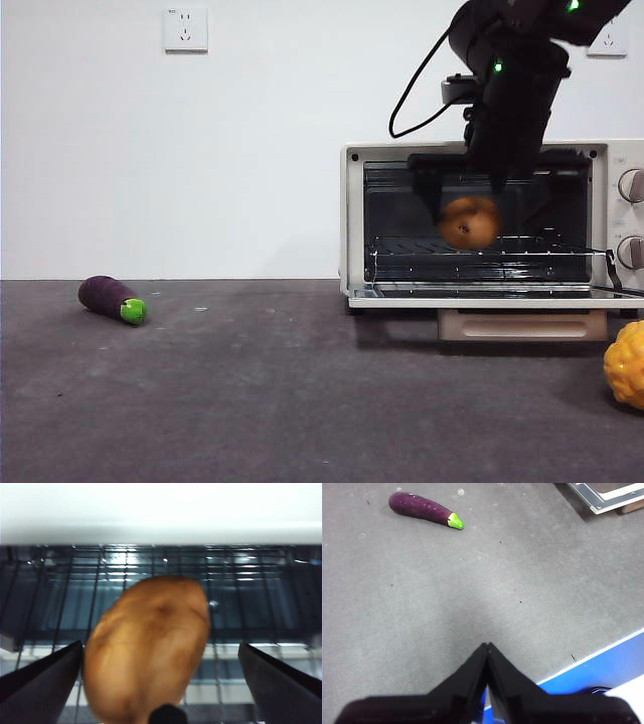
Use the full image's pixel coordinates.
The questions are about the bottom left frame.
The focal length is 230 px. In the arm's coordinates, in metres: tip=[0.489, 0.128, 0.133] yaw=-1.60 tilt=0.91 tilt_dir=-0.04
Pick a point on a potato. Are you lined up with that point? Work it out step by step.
Potato: pixel (151, 644)
Where the gripper would land, going straight down: (164, 646)
Gap right in the picture ≈ -0.007 m
Gap up in the picture ≈ -0.011 m
Picture right, in the arm's axes = (cos(yaw), sin(yaw)) = (cos(-1.60), sin(-1.60)) = (-0.029, -1.000)
Picture up, in the arm's axes = (-sin(yaw), cos(yaw)) = (1.000, -0.029)
Move = gap right × picture right + gap up × picture up = -0.007 × (-0.029, -1.000) + (-0.011) × (1.000, -0.029) = (-0.011, 0.007) m
New position = tip + move = (0.489, 0.128) + (-0.011, 0.007) = (0.478, 0.135) m
Distance to move = √((-0.011)² + 0.007²) = 0.013 m
Lined up (within 0.02 m)? 0.013 < 0.02, so yes
